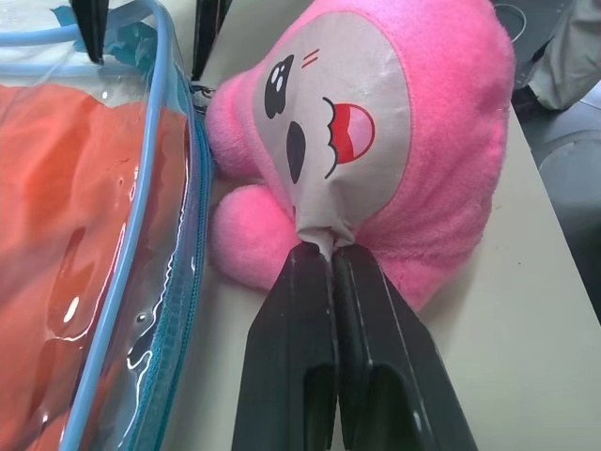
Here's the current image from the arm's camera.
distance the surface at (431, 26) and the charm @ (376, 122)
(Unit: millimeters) 24 mm
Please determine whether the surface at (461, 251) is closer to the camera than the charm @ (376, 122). No
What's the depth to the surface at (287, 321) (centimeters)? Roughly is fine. 6 cm
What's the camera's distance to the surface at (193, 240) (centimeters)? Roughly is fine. 11 cm
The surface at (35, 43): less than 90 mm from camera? No
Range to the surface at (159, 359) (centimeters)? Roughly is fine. 9 cm
